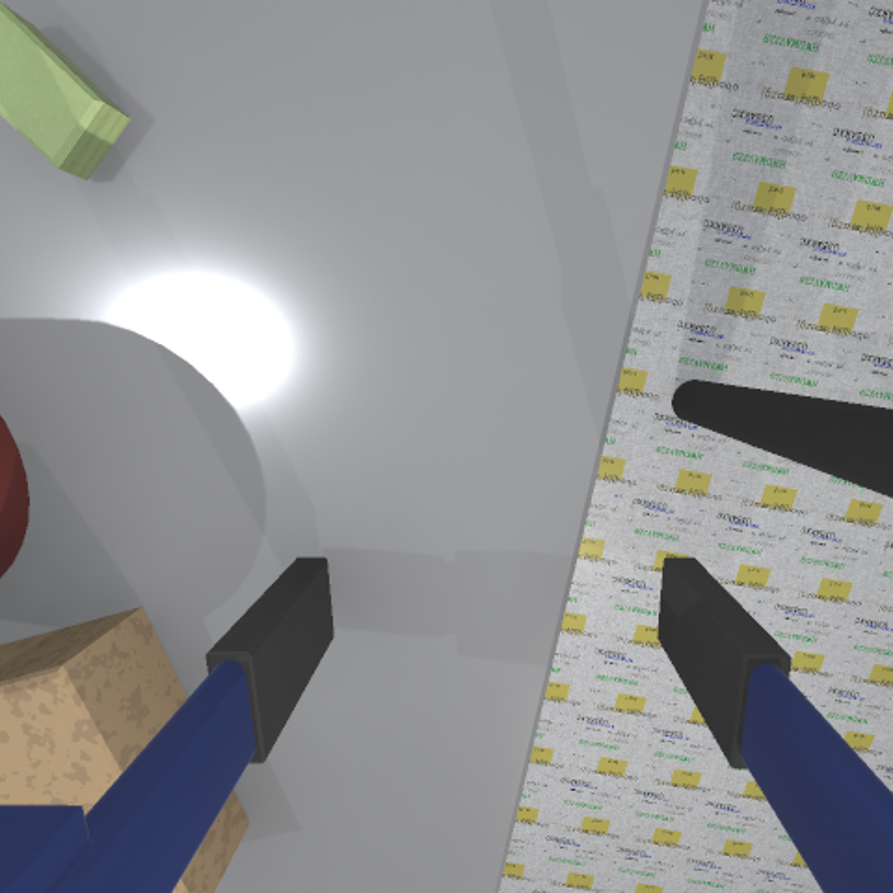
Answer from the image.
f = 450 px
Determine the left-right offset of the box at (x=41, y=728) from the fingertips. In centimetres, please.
Left 10.7 centimetres.
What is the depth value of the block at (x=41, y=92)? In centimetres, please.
9.2 centimetres.
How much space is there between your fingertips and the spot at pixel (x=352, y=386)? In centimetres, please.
6.6 centimetres.
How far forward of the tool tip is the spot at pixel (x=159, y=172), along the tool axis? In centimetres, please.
0.6 centimetres.
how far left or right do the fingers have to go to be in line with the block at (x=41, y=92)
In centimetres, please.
Left 9.4 centimetres.
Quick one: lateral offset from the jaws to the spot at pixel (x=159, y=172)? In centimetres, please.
Left 7.8 centimetres.
